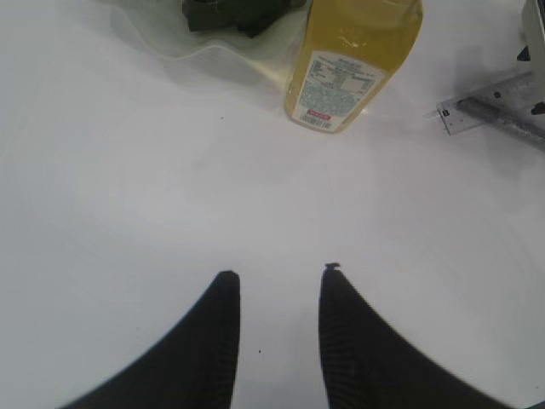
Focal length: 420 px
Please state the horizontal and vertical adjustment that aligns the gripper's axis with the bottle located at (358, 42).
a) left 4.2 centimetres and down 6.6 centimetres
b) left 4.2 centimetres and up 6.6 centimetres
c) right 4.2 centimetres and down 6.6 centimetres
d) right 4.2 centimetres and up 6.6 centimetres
d
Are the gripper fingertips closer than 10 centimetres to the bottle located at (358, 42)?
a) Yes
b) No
b
